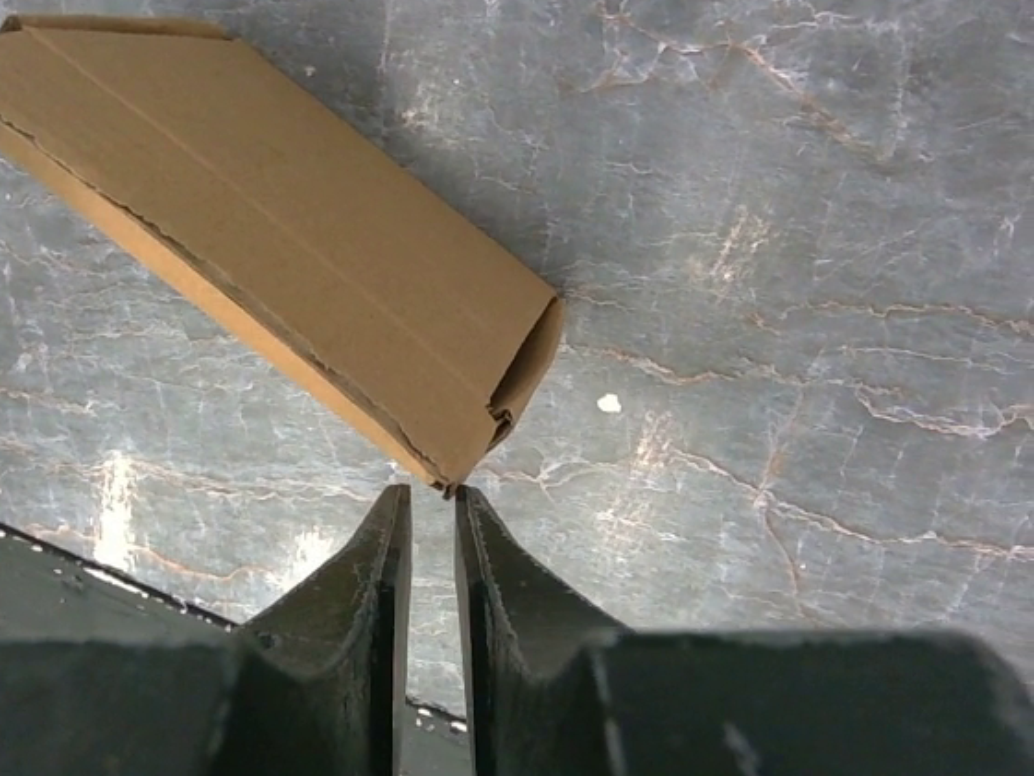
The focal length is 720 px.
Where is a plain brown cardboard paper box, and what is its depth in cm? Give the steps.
Pixel: (159, 124)
Edge pixels: (20, 16), (521, 410)
Apparent size = √((521 - 20)² + (410 - 16)²) = 637 px
Real size ≈ 13.8 cm
Distance = focal length × real size / apparent size = 720 × 13.8 / 637 = 15.6 cm
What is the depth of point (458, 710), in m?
0.293
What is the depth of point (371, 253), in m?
0.174
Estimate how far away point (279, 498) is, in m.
0.276
